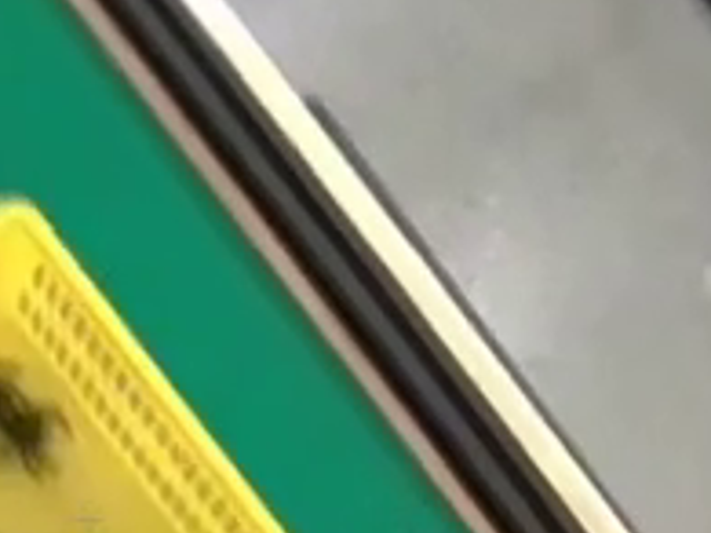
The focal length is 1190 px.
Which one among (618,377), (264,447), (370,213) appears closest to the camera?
(264,447)

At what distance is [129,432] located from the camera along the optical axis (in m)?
0.373

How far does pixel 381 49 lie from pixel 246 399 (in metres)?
1.095

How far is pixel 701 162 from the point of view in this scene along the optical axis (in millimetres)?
1573

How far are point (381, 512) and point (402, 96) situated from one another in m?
1.075

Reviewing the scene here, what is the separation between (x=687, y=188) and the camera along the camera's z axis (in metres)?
1.552

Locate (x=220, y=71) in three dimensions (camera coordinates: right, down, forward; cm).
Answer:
(-5.0, -7.0, 43.9)

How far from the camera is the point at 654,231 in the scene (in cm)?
151.2

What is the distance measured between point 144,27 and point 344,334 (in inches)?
5.22

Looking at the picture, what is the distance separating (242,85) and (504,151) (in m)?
1.060

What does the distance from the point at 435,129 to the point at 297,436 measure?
1065 mm

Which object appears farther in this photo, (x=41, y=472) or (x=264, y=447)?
(x=264, y=447)

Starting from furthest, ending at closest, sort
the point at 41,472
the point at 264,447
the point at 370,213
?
the point at 370,213, the point at 264,447, the point at 41,472

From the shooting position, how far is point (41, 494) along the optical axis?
0.375 metres

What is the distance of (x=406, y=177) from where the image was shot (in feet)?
4.651

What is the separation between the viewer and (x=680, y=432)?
4.682 feet

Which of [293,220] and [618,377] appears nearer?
[293,220]

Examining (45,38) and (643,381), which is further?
(643,381)

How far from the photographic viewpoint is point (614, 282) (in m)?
1.466

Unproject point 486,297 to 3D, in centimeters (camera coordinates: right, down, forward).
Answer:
(14.3, 3.8, 139.8)

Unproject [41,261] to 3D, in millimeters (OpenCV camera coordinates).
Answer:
(-96, -2, 357)

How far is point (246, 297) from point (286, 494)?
0.236 ft

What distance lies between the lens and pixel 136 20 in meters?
0.439
